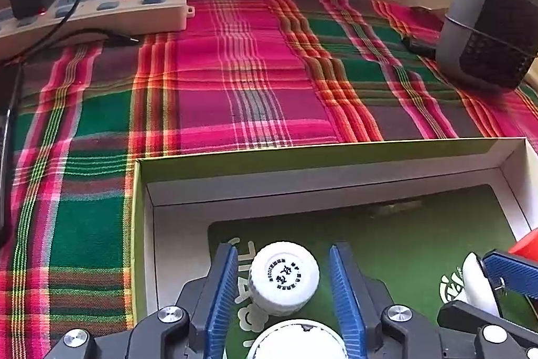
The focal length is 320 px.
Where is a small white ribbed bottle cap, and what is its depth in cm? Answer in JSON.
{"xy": [282, 271], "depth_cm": 12.0}
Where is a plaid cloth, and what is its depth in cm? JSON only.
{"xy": [268, 67], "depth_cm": 23.7}
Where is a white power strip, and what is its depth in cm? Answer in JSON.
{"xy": [151, 5], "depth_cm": 23.2}
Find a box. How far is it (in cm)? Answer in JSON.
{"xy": [186, 200], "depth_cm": 14.6}
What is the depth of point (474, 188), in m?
0.194
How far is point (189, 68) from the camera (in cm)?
21.9
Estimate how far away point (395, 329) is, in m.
0.072
